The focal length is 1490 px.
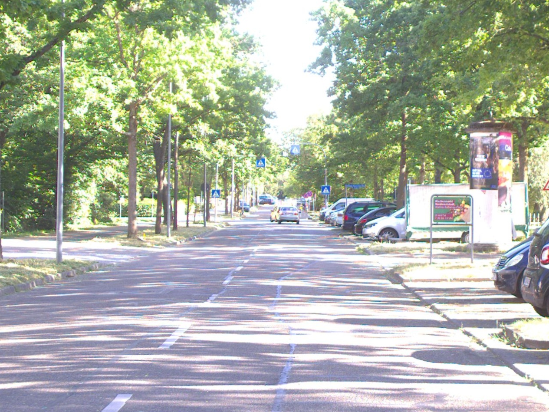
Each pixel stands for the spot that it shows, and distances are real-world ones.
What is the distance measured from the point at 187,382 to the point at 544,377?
3.20 metres

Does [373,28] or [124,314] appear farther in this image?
[373,28]

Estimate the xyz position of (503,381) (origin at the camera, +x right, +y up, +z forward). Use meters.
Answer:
(2.00, -1.52, 12.97)

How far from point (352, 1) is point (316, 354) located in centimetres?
4931

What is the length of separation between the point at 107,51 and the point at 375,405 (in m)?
48.3

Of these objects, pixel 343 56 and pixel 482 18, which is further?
pixel 343 56

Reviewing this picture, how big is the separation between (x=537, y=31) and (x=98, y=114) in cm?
2575

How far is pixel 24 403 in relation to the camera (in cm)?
1158

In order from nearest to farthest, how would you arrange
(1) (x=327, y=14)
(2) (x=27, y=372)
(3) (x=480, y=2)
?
(2) (x=27, y=372) < (3) (x=480, y=2) < (1) (x=327, y=14)

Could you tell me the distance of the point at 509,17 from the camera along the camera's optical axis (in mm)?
36103

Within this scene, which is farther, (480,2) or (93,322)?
(480,2)

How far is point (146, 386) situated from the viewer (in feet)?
40.8

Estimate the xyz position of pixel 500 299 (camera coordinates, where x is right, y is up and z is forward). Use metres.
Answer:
(3.78, -1.55, 24.90)

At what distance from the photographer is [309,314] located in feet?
67.4

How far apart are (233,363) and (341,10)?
50.2 meters

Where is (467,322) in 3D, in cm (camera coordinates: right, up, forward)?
(258, -154, 1988)

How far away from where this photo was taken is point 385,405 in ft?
37.3

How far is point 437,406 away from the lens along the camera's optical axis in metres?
11.4

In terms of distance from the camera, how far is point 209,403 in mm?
11394

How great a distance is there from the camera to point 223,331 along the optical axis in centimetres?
1759

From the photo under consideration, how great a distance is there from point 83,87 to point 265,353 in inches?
1989

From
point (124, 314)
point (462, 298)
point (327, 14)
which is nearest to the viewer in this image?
point (124, 314)

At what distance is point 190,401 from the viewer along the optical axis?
1151 centimetres
